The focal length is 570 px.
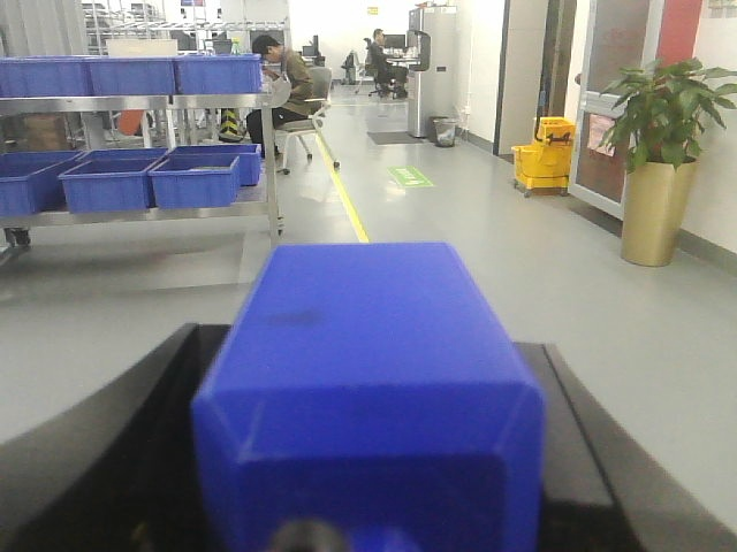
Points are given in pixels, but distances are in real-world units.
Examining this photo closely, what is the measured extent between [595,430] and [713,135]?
3.393 metres

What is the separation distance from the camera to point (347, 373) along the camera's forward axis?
0.244 feet

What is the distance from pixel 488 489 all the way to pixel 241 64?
98.81 inches

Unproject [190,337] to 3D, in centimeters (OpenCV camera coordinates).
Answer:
(-3.0, 1.6, 10.3)

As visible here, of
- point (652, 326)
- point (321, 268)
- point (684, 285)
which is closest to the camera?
point (321, 268)

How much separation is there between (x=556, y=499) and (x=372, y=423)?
0.025 meters

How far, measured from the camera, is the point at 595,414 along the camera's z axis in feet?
0.292

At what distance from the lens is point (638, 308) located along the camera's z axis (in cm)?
243.6

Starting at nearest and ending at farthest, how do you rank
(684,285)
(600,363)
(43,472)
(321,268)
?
(43,472) < (321,268) < (600,363) < (684,285)

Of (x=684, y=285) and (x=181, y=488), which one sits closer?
(x=181, y=488)

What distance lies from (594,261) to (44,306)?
8.539 ft

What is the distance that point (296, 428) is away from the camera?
0.068 metres

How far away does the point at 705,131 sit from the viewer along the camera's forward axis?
9.716ft

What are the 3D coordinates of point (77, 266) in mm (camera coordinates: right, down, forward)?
(-1389, 83, 2869)

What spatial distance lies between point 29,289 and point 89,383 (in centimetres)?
95.0

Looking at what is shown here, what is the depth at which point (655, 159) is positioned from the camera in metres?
2.933

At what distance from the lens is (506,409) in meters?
0.069

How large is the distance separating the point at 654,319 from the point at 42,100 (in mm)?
2666

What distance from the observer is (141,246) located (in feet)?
10.250

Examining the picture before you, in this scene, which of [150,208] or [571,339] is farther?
[150,208]

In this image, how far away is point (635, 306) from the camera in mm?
2457

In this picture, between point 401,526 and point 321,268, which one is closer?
point 401,526

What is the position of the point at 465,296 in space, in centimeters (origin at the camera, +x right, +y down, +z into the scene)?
(1.8, 0.8, 9.4)
